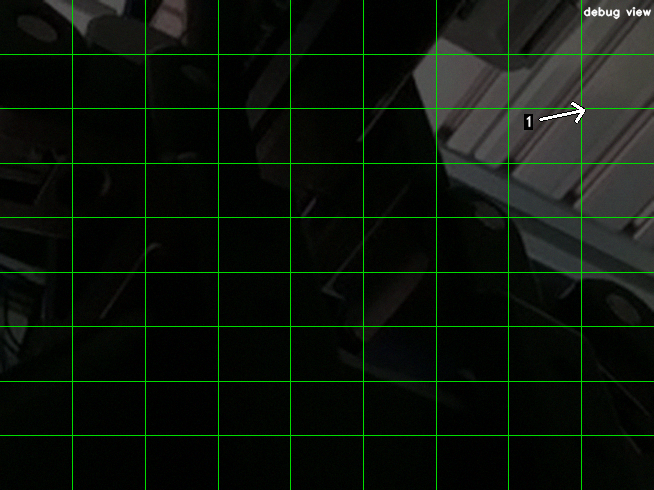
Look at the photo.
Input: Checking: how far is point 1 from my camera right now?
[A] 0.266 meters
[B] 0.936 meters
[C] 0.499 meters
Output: C
